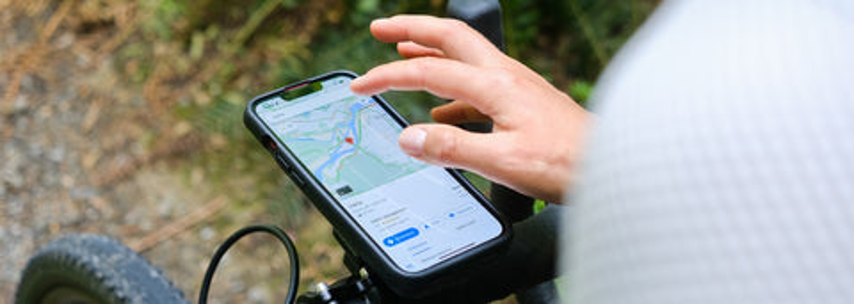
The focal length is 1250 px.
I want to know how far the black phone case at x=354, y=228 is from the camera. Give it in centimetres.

61.7 centimetres.

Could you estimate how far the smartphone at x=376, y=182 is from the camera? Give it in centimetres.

65.8 centimetres.

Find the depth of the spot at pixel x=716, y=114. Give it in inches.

14.7 inches.

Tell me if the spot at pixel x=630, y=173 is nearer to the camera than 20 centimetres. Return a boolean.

False

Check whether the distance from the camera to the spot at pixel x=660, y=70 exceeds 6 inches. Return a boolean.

True

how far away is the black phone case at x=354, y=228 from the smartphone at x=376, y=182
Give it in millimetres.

47 millimetres.

